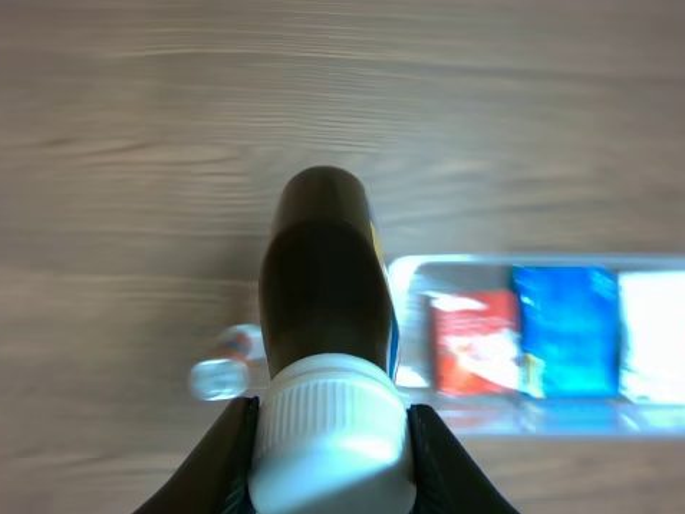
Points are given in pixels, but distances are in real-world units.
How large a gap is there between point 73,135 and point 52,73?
2.34 inches

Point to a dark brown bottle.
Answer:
[328,272]

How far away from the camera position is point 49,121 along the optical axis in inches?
16.25

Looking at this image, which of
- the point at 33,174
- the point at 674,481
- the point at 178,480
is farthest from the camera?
the point at 674,481

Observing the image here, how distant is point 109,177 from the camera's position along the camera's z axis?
417 mm

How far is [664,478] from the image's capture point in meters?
0.458

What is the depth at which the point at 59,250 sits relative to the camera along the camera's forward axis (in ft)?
1.352

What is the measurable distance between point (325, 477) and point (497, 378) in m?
0.369

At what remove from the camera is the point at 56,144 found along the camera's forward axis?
413 millimetres

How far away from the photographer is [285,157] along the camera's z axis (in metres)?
0.430

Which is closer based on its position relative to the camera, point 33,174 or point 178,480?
point 178,480

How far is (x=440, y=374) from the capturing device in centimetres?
40.9

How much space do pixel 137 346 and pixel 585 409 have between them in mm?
426

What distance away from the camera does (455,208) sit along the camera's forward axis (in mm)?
444

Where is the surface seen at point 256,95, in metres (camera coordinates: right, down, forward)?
(-0.080, -0.149, 0.429)

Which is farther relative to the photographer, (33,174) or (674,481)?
(674,481)

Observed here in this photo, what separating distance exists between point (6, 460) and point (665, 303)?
0.600m

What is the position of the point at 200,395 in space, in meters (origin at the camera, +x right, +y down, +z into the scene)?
(-0.129, 0.126, 0.420)

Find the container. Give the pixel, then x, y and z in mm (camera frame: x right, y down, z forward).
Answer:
(559, 263), at (208, 6, 451)
